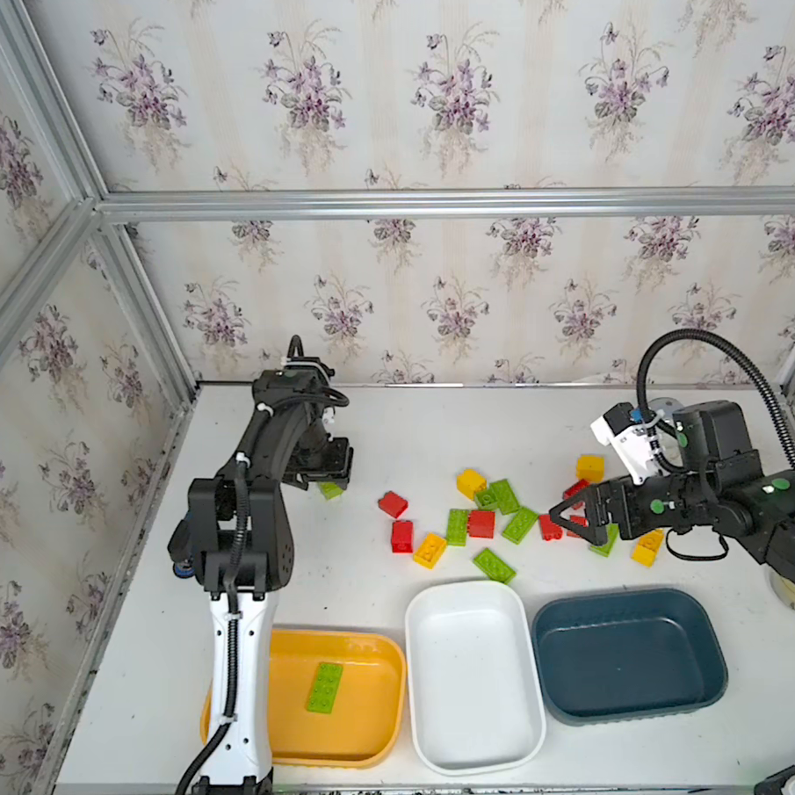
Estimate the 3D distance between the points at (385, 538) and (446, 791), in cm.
37.1
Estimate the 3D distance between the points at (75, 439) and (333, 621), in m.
0.463
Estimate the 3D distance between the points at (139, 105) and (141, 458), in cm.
56.0
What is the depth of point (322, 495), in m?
1.064
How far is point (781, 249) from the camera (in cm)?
108.9
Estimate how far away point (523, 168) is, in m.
0.997
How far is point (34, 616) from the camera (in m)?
0.846
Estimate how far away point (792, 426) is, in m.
1.223
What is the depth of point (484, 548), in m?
1.002
